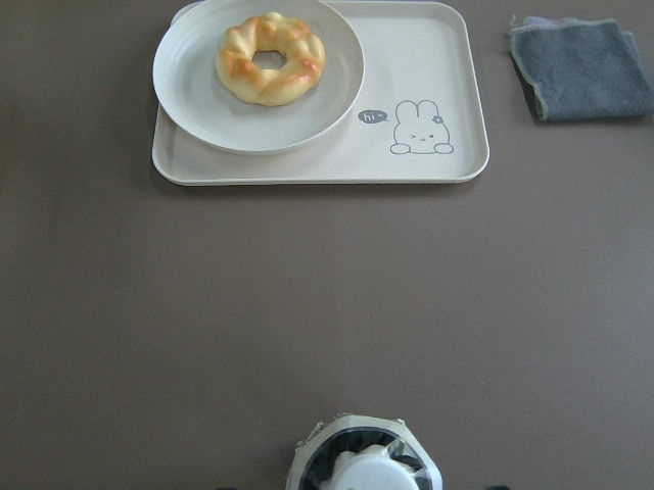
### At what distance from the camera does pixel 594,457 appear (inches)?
about 13.6 in

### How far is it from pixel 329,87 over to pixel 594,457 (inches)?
about 15.3 in

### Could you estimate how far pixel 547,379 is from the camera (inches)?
about 14.5 in

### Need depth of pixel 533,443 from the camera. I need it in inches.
about 13.8 in

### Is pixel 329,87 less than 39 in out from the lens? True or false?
true

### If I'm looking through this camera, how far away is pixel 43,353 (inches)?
about 14.4 in

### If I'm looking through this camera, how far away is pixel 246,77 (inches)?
about 17.3 in

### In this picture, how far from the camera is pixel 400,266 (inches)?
about 15.8 in

